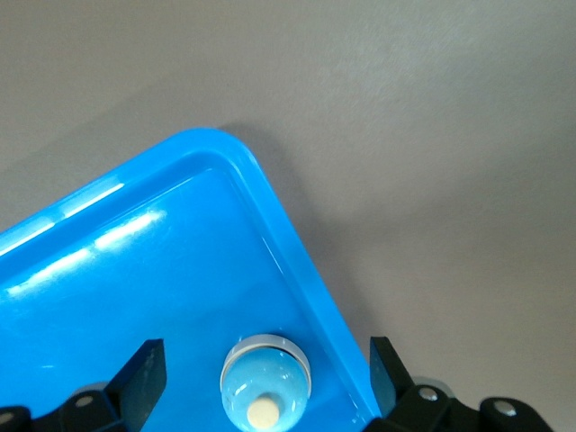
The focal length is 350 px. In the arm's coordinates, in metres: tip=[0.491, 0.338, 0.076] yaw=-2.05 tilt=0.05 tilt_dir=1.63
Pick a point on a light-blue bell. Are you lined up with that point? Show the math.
Light-blue bell: pixel (265, 383)
Where the gripper would land: (278, 285)
Gap right in the picture: about -0.007 m
Gap up in the picture: about -0.056 m
Picture right, in the arm's axes = (cos(yaw), sin(yaw)) = (cos(-2.05), sin(-2.05)) = (-0.461, -0.887)
Picture up, in the arm's axes = (-sin(yaw), cos(yaw)) = (0.887, -0.461)
Move = gap right * picture right + gap up * picture up = -0.007 * (-0.461, -0.887) + (-0.056) * (0.887, -0.461) = (-0.046, 0.032) m
New position = tip + move = (0.491, 0.338) + (-0.046, 0.032) = (0.445, 0.370) m
Length of the move = sqrt((-0.046)^2 + 0.032^2) = 0.056 m
Lined up (within 0.02 m)? 0.056 >= 0.02, so no
